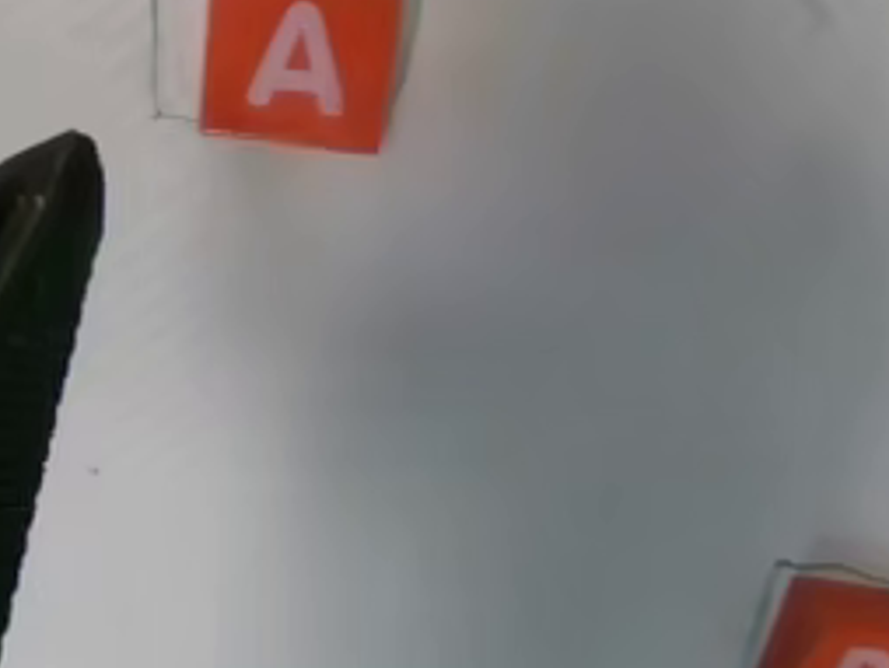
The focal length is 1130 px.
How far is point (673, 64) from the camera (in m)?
0.200
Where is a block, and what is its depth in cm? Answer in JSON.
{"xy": [309, 15], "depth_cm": 17.9}
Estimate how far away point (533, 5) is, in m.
0.195
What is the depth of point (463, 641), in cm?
23.7
